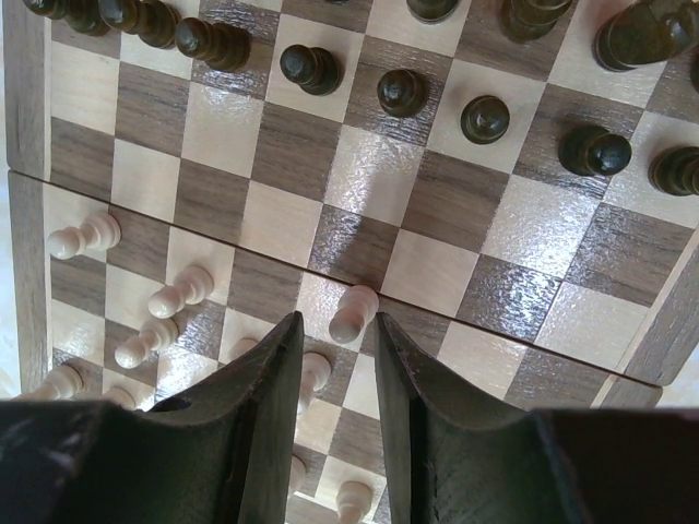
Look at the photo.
Between point (x=672, y=241) and point (x=416, y=357), the object deeper in the scene is point (x=672, y=241).
The actual distance between point (x=664, y=22) and point (x=350, y=180) is close to ten centimetres.
Measured point to point, point (x=251, y=480) and point (x=416, y=357) are five centimetres apart.
Between point (x=542, y=312) and point (x=251, y=480), the one that lies farther from the camera is point (x=542, y=312).
The z-distance from the camera to point (x=664, y=22) is ten centimetres.
Going straight from point (x=672, y=241) to point (x=542, y=312) covers five centimetres.
